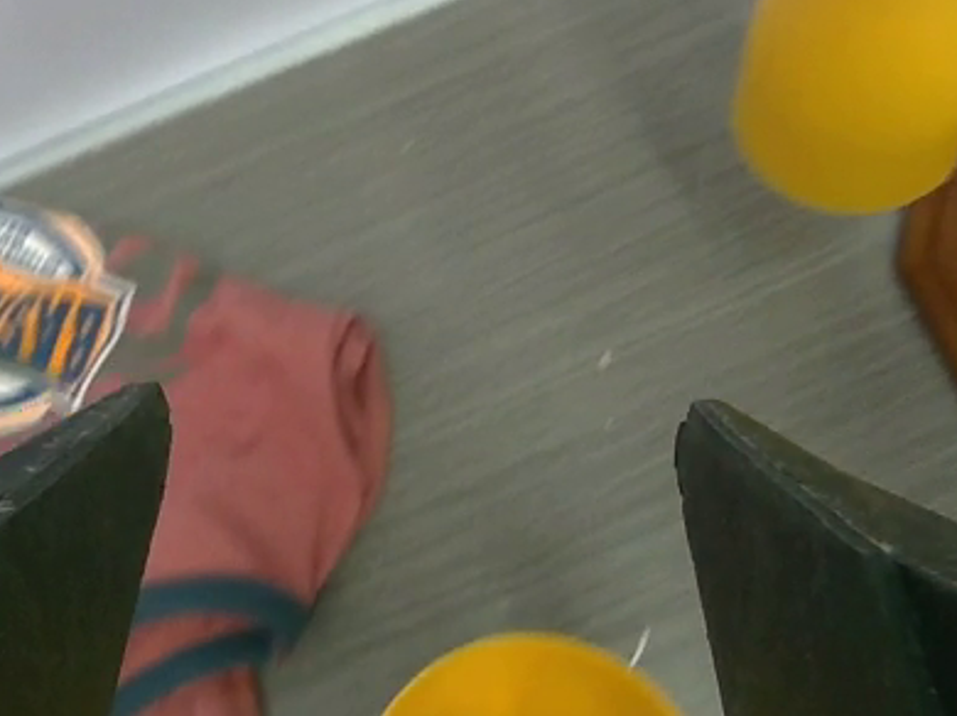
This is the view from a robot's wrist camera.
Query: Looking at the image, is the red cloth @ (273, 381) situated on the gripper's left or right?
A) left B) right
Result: A
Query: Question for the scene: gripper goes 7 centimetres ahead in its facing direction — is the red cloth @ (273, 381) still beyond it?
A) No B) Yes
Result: B
